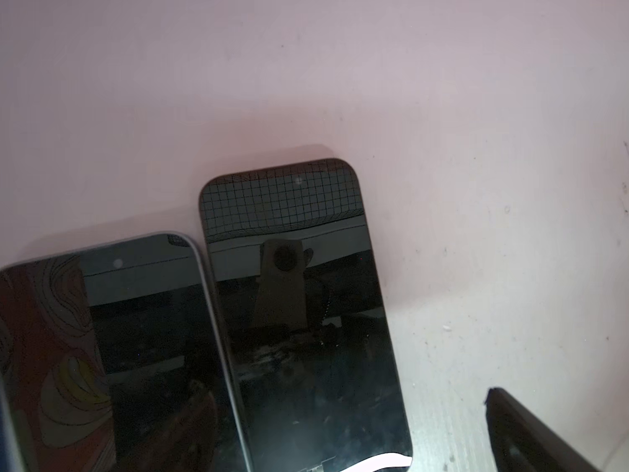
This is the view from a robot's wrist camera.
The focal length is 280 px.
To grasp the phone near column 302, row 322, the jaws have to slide left.
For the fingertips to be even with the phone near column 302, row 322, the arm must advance 4 centimetres.
